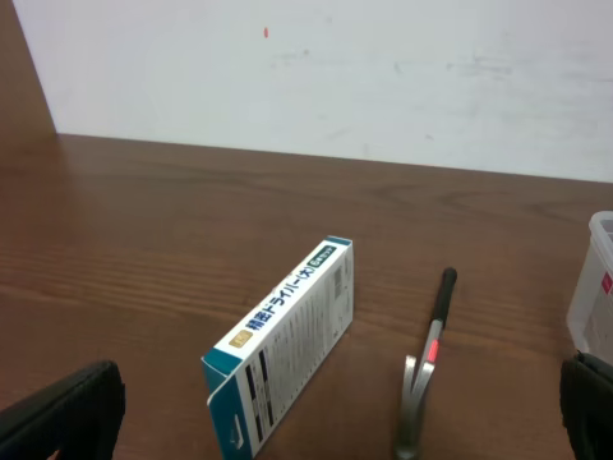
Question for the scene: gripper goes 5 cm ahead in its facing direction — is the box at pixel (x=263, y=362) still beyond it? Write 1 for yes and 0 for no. 1
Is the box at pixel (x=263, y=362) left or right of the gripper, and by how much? Left 4.9 cm.
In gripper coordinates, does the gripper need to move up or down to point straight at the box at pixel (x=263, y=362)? Down.
